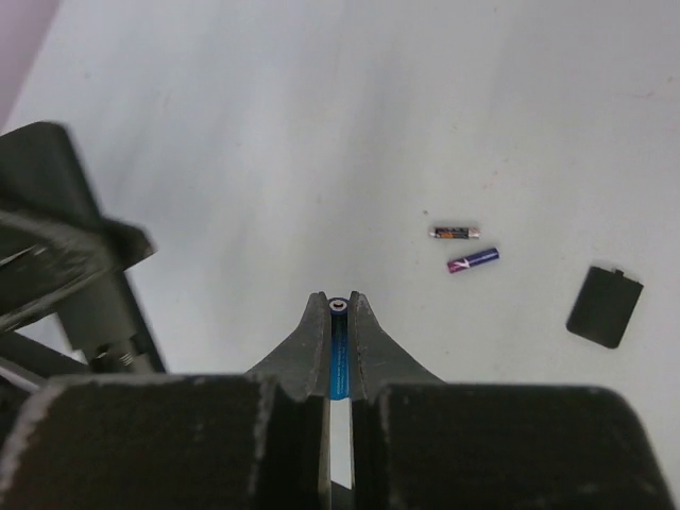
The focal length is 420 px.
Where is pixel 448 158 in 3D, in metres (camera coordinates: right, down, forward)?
(0.096, -0.091, 0.382)

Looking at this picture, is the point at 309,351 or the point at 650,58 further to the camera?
the point at 650,58

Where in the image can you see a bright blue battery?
[338, 351]

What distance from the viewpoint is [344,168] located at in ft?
1.33

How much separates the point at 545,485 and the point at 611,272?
35.7 centimetres

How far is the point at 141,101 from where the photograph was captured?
49.5 centimetres

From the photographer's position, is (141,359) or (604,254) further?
(604,254)

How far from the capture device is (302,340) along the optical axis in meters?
0.10

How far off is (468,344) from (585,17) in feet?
1.04

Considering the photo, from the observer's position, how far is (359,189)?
39.7cm

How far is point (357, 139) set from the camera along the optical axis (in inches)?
16.09

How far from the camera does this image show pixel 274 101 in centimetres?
44.4

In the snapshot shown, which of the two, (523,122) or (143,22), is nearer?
(523,122)

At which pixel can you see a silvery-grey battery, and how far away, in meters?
(455, 232), 0.360 meters

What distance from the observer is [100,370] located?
0.18 m

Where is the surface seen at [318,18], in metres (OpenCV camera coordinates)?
(-0.029, -0.263, 0.454)

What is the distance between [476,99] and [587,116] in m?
0.10

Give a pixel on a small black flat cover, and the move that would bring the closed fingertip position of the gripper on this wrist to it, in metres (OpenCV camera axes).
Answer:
(605, 306), offset (0.205, 0.021, 0.173)

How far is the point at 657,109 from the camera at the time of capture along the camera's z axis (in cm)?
34.6

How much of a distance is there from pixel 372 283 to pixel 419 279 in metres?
0.04
